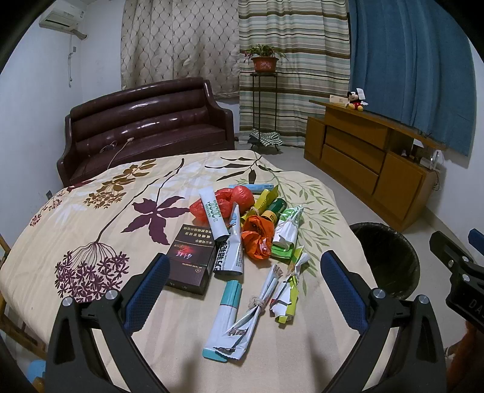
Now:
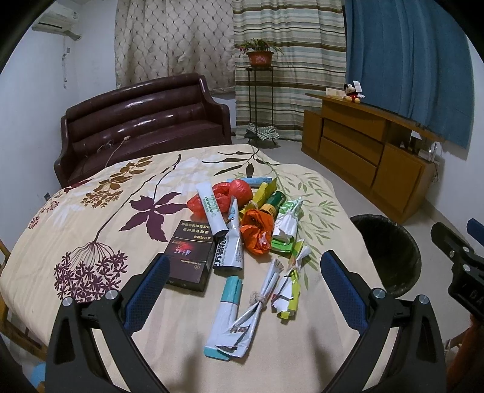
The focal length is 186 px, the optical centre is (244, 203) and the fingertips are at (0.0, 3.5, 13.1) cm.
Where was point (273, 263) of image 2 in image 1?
[272, 269]
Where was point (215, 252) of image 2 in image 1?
[216, 256]
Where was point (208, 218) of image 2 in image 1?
[210, 223]
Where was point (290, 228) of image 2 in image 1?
[290, 235]
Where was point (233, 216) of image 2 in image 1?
[235, 222]
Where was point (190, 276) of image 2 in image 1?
[191, 279]
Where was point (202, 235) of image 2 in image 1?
[204, 240]
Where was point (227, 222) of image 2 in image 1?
[229, 227]
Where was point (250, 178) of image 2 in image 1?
[252, 185]
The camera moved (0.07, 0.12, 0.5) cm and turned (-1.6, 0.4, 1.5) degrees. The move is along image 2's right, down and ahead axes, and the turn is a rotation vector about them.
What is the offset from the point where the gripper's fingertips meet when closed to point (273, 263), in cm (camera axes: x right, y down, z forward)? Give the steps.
Match in image 1: (272, 269)
Lens distortion: small
Corrected for the turn = (272, 269) rotated by (1.6, -0.4, -1.5) degrees = (272, 262)
Parallax in x = 272 - 273 = -1 px, too small to triangulate
Depth: about 19.1 cm
Right of the camera: about 3.0 cm
Down from the camera: about 6.5 cm
From the fingertips = (right, down, depth) - fingertips = (3.0, 6.5, 19.1) - (0.0, 3.5, 13.1) = (3.0, 3.0, 6.0) cm
Between the fingers? no
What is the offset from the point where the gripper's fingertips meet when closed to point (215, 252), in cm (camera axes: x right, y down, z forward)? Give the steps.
Match in image 1: (216, 256)
Lens distortion: small
Corrected for the turn = (216, 256) rotated by (1.6, -0.4, -1.5) degrees = (216, 251)
Parallax in x = 216 - 215 = 1 px, too small to triangulate
Depth: about 21.2 cm
Right of the camera: about -3.4 cm
Down from the camera: about 5.8 cm
From the fingertips = (right, down, depth) - fingertips = (-3.4, 5.8, 21.2) - (0.0, 3.5, 13.1) = (-3.4, 2.3, 8.1) cm
Between the fingers? no
